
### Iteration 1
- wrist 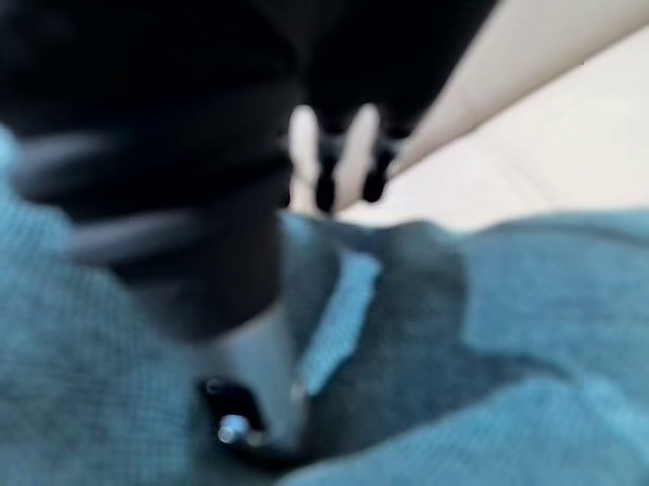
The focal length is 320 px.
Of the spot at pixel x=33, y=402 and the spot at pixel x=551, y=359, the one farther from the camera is the spot at pixel x=551, y=359.
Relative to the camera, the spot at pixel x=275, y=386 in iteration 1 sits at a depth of 8.0 centimetres.

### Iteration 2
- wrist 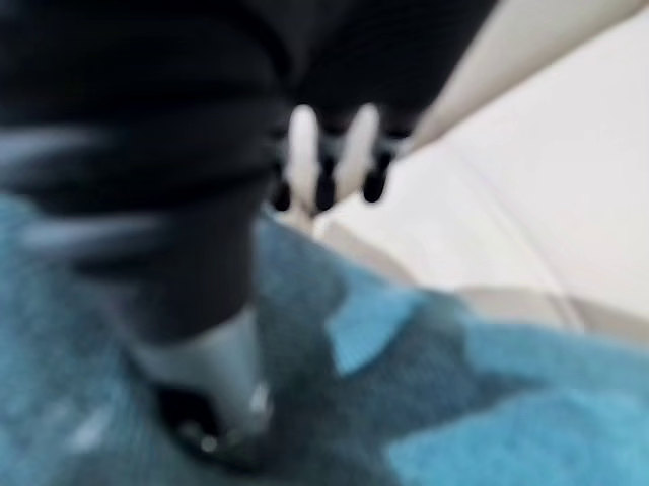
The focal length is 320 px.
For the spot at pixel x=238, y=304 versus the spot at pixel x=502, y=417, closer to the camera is the spot at pixel x=238, y=304.
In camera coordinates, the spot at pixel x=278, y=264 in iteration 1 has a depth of 6.8 centimetres.
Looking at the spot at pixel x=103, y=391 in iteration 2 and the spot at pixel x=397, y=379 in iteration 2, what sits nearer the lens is the spot at pixel x=103, y=391 in iteration 2.
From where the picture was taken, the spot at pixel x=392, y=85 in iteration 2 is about 8.4 centimetres away.
